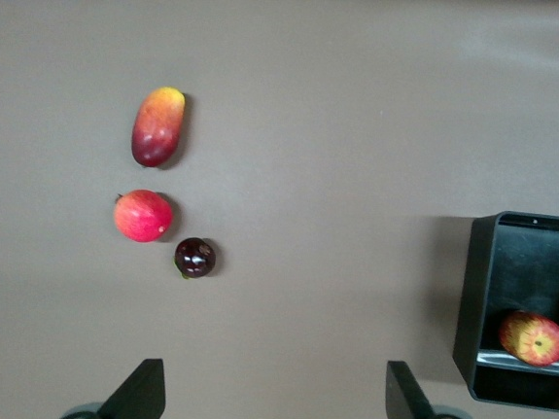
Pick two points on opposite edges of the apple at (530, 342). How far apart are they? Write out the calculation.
Real span ≈ 6.7 cm
Edge pixels: (521, 360), (544, 316)
Apparent span = √((544 − 521)² + (360 − 316)²) = 50 px
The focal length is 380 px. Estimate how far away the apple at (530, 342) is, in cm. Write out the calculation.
Depth = focal length × real span / apparent span = 380 × 6.7 / 50 = 50.9 cm
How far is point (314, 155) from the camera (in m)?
0.568
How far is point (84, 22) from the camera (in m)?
0.585
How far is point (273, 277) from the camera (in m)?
0.588
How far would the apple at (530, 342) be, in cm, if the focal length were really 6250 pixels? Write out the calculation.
Depth = focal length × real span / apparent span = 6250 × 6.7 / 50 = 837.5 cm
